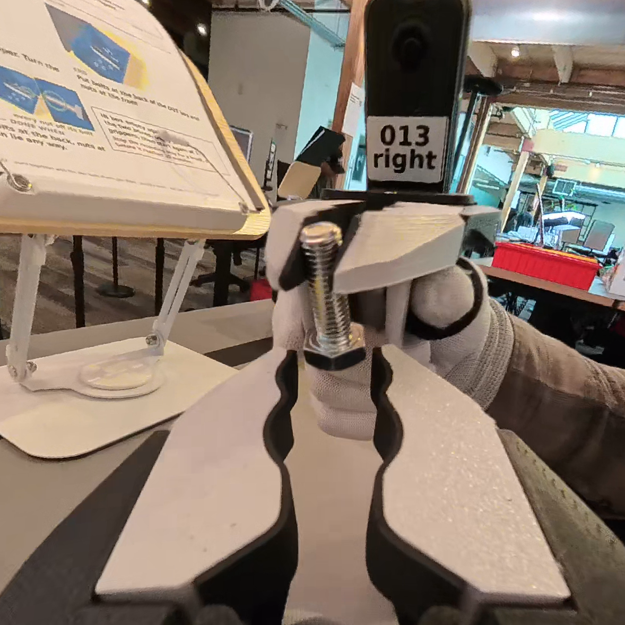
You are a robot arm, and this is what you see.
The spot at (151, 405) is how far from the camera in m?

I'd estimate 0.387 m.

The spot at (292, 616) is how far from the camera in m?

I'd estimate 0.206 m.

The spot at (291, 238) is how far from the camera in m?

I'd estimate 0.114 m.

